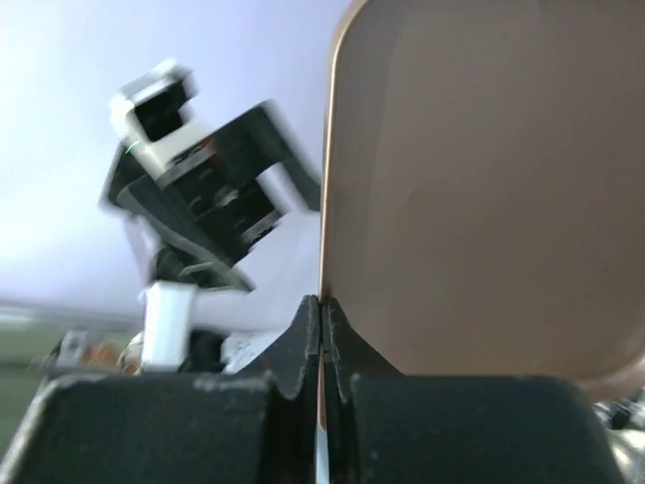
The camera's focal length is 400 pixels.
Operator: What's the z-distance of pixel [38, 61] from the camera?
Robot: 64.2 centimetres or so.
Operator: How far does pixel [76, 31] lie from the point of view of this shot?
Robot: Pixel [76, 31] sits about 63.5 centimetres away.
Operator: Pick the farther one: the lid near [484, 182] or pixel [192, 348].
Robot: I think pixel [192, 348].
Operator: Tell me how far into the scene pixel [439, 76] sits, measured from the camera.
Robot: 13.6 centimetres, roughly.
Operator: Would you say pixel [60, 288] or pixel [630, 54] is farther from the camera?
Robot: Pixel [60, 288], by depth.
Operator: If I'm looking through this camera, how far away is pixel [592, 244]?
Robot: It's about 17.3 centimetres away.
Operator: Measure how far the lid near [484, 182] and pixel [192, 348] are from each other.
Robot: About 55.1 centimetres.
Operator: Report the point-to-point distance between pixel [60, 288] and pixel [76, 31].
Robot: It comes to 50.6 centimetres.
